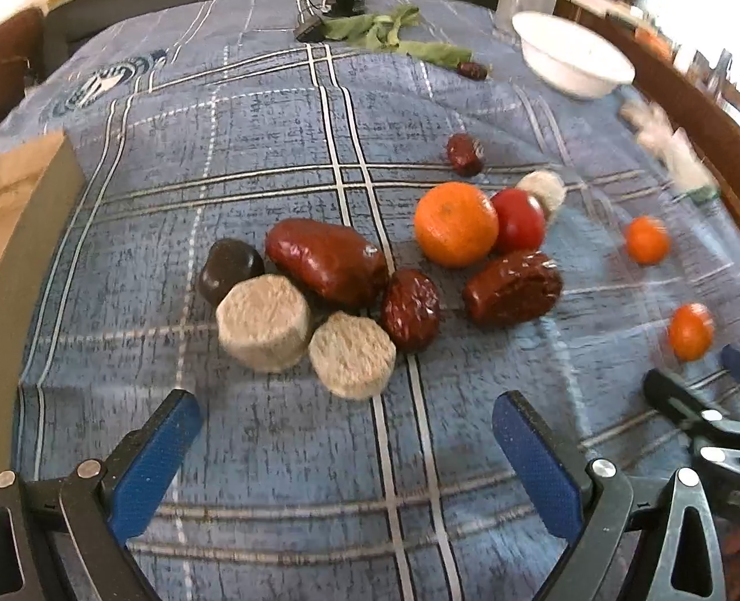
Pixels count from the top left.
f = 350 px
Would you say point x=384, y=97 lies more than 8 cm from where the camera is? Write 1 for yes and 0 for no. 1
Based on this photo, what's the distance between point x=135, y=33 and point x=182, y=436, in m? approx 0.559 m
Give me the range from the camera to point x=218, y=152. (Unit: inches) Roughly 6.8 in.
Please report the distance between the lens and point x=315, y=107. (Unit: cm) 18.8 cm.
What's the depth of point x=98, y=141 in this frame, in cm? That's 17.0 cm.
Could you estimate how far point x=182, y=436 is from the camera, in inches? The camera is 3.6 in from point x=182, y=436.
